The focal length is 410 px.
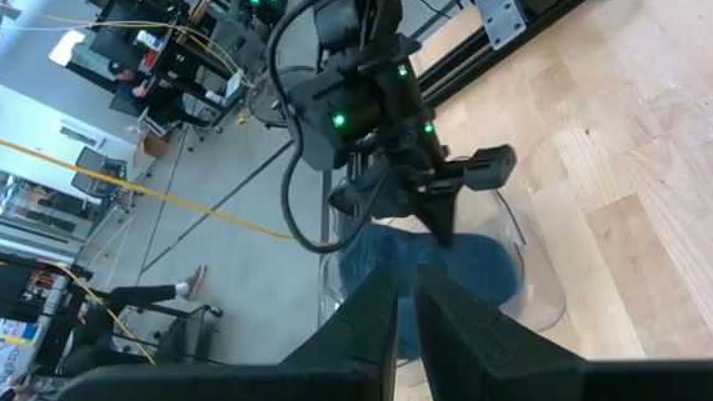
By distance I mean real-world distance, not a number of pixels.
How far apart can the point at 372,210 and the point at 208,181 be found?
14.069 ft

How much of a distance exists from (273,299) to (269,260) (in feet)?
1.014

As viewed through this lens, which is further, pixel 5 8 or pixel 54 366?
pixel 5 8

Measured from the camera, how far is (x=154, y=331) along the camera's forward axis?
3201 mm

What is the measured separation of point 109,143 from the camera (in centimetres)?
555.9

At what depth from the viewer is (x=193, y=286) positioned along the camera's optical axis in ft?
11.276

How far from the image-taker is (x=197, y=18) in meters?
4.312

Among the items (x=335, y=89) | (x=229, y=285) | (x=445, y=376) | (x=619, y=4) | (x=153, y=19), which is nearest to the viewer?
(x=445, y=376)

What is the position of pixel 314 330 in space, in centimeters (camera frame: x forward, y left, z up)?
(204.3, 21.3, -65.8)

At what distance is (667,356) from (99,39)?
4781 millimetres

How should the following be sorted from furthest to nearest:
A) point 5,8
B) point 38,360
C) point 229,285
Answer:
1. point 5,8
2. point 229,285
3. point 38,360

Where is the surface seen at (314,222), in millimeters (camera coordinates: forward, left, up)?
(2450, 253, -136)

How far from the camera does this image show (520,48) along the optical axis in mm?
565

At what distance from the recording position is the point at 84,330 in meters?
2.367

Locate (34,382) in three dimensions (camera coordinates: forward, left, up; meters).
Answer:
(2.149, 1.721, -0.975)

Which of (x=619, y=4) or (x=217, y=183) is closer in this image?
(x=619, y=4)

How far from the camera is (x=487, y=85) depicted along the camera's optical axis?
586 mm

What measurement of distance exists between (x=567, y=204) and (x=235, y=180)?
3.588m

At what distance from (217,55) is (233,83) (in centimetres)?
35.7

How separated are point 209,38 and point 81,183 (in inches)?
103.11

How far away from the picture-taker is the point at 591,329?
35.9 cm

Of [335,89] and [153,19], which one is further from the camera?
[153,19]

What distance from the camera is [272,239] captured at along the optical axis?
2770 millimetres
